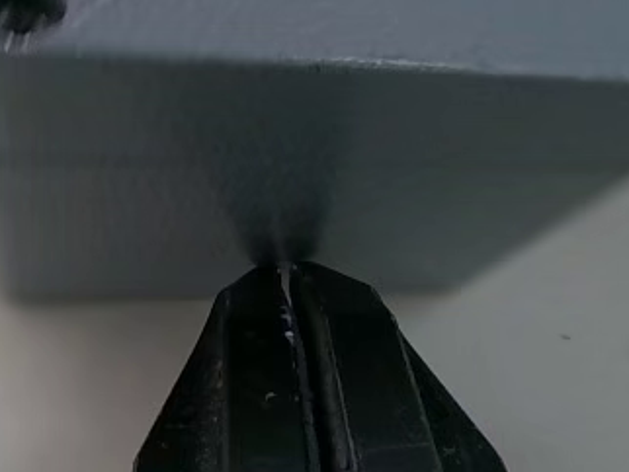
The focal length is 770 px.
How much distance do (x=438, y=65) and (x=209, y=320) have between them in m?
0.033

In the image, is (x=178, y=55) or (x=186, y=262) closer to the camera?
(x=178, y=55)

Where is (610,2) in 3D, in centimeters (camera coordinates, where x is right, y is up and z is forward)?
(2.9, 2.3, 8.0)

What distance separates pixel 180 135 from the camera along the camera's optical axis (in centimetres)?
7.0

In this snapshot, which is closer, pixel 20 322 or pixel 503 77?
pixel 503 77

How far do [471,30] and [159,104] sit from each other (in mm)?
29

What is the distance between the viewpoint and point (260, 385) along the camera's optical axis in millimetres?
69

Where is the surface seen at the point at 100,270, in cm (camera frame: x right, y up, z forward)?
(-2.8, -0.4, 9.7)

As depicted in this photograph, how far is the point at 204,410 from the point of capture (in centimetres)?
6.7

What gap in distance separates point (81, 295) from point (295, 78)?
0.178 feet

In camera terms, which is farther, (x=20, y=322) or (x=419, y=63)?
(x=20, y=322)

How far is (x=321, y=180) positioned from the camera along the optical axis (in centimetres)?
8.3

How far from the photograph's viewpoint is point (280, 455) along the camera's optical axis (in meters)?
0.062

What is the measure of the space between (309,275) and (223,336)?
0.014 metres

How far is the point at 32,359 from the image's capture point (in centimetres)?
10.2

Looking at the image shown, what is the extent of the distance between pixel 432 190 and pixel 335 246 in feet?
0.054

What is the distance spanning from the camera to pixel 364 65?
0.066 metres

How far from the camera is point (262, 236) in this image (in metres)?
0.094

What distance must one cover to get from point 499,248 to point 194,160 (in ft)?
0.178

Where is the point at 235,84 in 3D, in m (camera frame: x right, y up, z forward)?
(-0.007, 0.013, 0.065)

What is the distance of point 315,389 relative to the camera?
71mm
